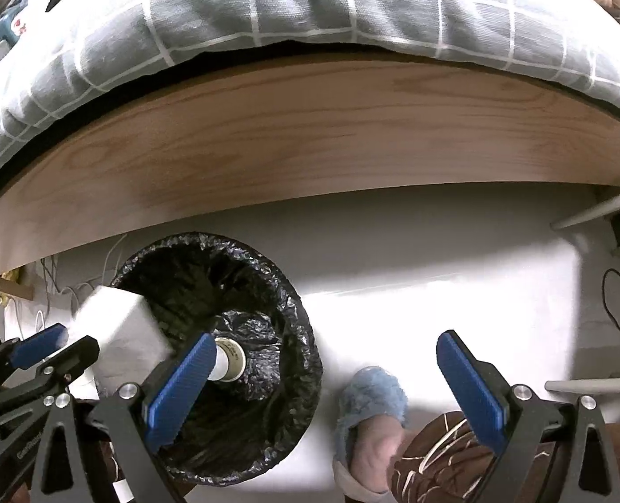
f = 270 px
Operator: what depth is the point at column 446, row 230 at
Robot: 52.7 cm
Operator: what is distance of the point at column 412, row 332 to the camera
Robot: 48.0 cm
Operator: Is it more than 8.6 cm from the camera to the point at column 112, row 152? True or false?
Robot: true
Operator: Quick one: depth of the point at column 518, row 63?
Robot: 9.9 cm
